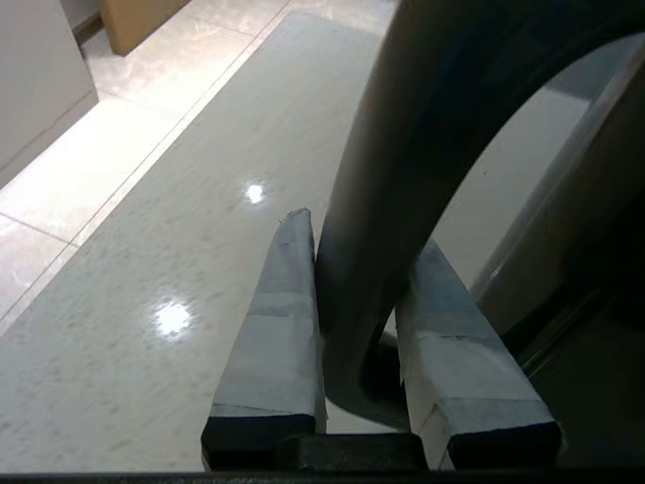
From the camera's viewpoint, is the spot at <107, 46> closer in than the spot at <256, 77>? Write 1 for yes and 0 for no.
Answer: 0
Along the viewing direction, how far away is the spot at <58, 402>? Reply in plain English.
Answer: Looking through the camera, the spot at <58, 402> is about 0.22 m away.
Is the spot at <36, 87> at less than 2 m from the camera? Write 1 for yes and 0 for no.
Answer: 1
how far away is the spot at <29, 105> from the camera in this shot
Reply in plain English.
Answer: The estimated depth of the spot at <29, 105> from the camera is 1.35 m.
